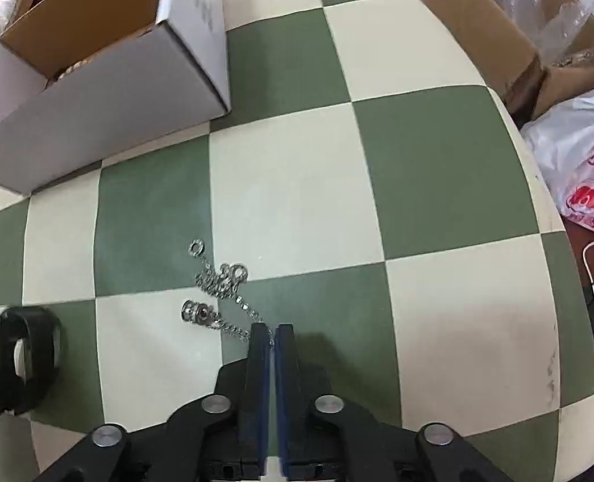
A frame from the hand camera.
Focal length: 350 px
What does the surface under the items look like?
A green and cream checked surface
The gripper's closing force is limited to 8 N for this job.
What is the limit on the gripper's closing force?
8 N
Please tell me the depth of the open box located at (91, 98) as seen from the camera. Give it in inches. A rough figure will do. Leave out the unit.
5
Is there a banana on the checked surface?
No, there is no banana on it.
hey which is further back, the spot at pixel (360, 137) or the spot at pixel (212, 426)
spot at pixel (360, 137)
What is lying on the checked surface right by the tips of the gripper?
A thin silver-coloured chain
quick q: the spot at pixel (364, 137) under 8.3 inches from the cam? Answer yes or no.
Yes.
